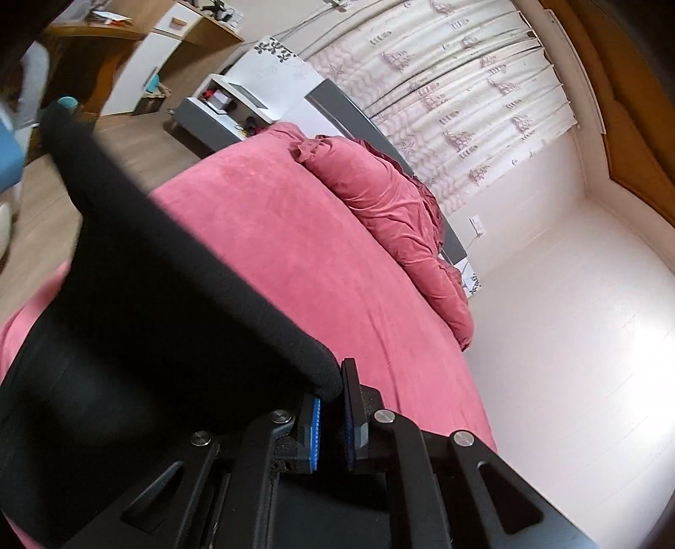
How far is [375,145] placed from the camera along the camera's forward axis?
1537mm

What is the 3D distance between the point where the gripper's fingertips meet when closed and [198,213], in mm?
312

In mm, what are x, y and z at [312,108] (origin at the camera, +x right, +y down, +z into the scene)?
(-130, -1207, 1364)

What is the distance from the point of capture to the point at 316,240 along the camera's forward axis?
1.888 ft

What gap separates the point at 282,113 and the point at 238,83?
39.6 centimetres

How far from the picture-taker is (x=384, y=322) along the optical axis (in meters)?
0.608

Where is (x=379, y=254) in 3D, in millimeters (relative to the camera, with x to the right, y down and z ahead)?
(190, -158, 1016)

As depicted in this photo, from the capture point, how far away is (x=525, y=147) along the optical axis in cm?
147.4

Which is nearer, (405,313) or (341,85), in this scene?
(405,313)

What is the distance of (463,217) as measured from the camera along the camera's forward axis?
2.008 metres

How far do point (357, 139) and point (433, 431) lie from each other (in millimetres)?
1680

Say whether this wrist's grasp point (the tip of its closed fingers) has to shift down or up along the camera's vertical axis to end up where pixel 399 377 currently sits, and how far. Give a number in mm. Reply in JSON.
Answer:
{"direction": "down", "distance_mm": 136}

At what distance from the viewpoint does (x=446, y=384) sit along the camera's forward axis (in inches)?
30.37

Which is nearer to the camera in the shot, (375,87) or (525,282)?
(375,87)

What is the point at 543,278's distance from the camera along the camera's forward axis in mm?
1899

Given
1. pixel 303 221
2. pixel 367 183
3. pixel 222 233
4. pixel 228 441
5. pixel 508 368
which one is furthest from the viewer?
pixel 508 368

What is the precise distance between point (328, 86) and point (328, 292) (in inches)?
61.16

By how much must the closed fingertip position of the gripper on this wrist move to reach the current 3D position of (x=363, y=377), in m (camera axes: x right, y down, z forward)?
(0.049, 0.097, 0.267)

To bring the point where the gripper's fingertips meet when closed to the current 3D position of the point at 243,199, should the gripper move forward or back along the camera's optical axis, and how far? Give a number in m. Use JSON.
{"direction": "forward", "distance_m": 0.306}

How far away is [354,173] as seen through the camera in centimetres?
99.5

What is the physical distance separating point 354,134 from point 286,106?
0.491 metres

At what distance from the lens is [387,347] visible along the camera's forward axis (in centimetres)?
53.9

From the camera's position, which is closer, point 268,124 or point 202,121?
point 202,121

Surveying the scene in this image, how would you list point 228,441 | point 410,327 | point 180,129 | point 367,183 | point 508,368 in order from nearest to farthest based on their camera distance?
point 228,441 < point 410,327 < point 367,183 < point 180,129 < point 508,368

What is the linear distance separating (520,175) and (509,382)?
1808 millimetres

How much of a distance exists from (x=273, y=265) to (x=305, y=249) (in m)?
0.130

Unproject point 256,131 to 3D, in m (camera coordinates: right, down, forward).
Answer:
(-0.467, -1.007, 1.320)
